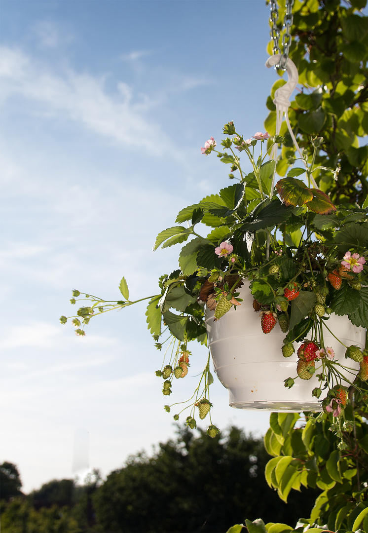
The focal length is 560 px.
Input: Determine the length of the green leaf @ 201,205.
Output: 2.8 inches
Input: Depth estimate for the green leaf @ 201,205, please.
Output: 30.9 inches
